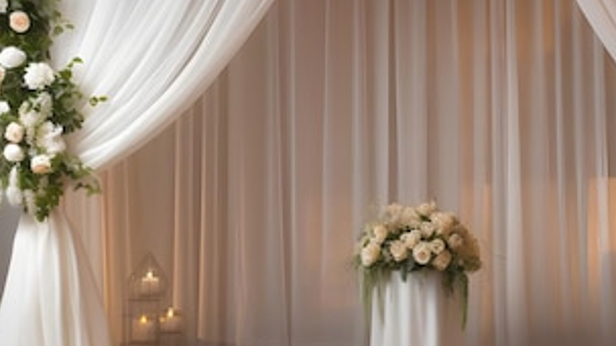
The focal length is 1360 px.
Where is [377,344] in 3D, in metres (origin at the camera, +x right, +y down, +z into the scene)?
(0.31, 0.77, 6.13)

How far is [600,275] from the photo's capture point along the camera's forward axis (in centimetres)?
703

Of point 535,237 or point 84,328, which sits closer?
point 84,328

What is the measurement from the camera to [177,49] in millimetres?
5738

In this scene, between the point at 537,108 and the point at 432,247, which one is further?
the point at 537,108

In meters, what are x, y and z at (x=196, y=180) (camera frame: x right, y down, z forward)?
(-0.58, 0.04, 7.16)

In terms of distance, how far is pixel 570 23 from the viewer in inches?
279

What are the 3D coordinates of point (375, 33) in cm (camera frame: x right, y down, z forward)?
(35, -73, 711)

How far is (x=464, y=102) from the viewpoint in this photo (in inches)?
280

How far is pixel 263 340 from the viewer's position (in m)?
7.08

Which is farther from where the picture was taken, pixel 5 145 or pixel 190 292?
pixel 190 292

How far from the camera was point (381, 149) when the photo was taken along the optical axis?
7.06 metres

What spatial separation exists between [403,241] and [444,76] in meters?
1.42

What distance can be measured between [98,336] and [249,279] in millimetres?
1461

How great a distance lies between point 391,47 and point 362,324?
145cm

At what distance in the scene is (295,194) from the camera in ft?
23.3

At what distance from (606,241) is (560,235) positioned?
25cm

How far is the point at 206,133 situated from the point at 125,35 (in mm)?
1436

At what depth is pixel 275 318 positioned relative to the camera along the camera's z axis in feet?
23.2

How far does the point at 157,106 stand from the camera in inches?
226

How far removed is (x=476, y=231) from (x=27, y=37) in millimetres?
2609
